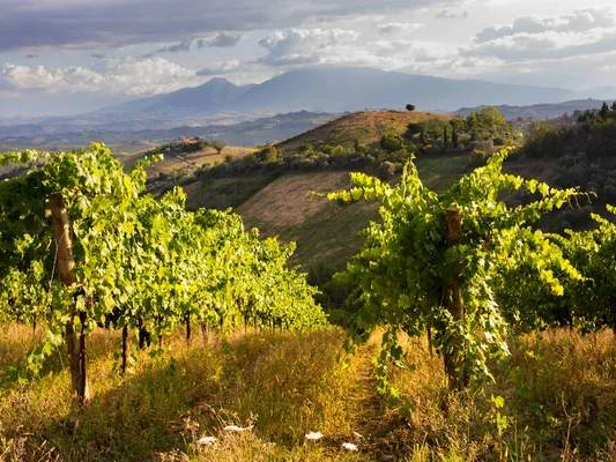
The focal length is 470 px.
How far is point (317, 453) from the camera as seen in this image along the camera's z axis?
14.6 ft

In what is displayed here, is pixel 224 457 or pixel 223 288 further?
pixel 223 288

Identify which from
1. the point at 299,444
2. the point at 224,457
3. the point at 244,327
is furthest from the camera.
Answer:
the point at 244,327

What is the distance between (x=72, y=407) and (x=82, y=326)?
1.00 meters

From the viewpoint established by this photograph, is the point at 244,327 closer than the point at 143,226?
No

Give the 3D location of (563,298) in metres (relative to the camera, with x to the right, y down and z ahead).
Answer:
(7.14, 1.89, 13.13)

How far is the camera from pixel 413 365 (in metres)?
6.83

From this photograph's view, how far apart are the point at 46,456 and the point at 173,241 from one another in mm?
3813

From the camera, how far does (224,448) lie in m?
4.11

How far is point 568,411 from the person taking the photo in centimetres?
530

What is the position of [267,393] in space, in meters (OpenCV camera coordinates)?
(-0.49, 1.97, 5.67)

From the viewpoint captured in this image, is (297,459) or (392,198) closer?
(297,459)

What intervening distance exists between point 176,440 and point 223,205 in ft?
226

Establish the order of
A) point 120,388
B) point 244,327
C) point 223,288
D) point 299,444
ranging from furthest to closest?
1. point 244,327
2. point 223,288
3. point 120,388
4. point 299,444

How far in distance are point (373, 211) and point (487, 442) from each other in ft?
171

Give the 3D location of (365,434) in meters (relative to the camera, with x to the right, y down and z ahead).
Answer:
(0.64, 2.25, 5.16)

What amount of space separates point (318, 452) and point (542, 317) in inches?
474

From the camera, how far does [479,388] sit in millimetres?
4726

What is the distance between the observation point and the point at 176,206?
8.54 m

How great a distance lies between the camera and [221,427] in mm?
4953

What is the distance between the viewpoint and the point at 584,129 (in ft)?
192

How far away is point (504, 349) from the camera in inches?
190

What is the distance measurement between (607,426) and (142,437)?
4.96 meters
